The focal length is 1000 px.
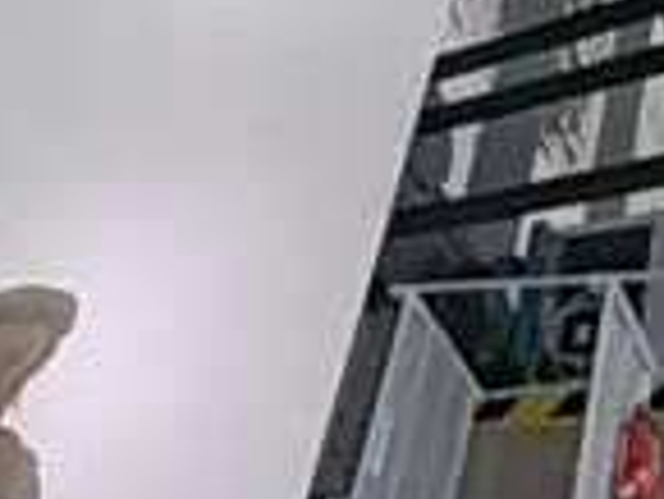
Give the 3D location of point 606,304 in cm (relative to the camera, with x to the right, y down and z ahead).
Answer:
(49.2, 10.8, 196.3)

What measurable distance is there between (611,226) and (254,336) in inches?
92.09

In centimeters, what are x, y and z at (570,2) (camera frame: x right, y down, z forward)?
(77.1, -82.0, 368.3)

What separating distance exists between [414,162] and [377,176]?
189.1 centimetres

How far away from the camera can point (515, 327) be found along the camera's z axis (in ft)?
8.352

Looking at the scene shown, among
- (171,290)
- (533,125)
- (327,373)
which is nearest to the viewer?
(171,290)

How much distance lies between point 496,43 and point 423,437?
801 millimetres

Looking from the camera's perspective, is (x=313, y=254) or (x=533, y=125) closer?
(x=313, y=254)

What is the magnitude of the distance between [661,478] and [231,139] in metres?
1.845

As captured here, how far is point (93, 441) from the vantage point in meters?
0.338

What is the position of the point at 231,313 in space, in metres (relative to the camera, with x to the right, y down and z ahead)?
(-0.043, 0.027, 0.418)

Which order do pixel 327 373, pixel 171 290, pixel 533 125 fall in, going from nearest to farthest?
pixel 171 290 → pixel 327 373 → pixel 533 125

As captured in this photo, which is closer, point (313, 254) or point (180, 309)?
point (180, 309)

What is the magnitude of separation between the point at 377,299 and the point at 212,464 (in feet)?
5.864

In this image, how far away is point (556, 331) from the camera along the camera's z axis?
250.5 cm

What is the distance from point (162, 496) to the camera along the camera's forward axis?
1.194 ft

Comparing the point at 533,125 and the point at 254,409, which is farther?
the point at 533,125

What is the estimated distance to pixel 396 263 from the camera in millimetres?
2248

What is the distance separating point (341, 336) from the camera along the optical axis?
1.603ft

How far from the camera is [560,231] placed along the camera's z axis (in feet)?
8.922

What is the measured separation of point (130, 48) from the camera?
38.9 centimetres

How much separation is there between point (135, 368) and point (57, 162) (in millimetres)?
81

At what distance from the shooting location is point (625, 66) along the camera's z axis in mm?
2190
